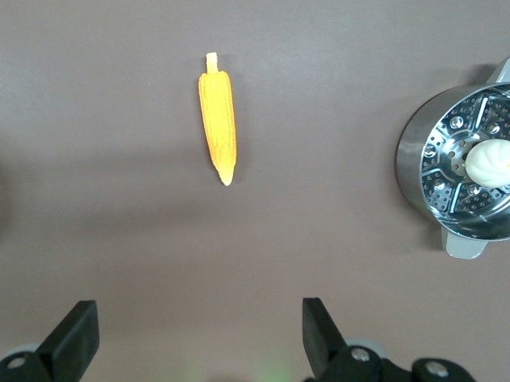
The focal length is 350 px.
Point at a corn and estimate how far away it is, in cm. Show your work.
Location: (215, 90)
Endpoints: (211, 53), (225, 184)
Size in pixels = sqrt((225 - 211)^2 + (184 - 53)^2) = 132 px
True size ≈ 20.7 cm
Depth = focal length * true size / size in pixels = 350 * 20.7 / 132 = 54.9 cm
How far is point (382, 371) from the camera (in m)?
0.10
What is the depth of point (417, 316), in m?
0.64
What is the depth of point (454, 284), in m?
0.63
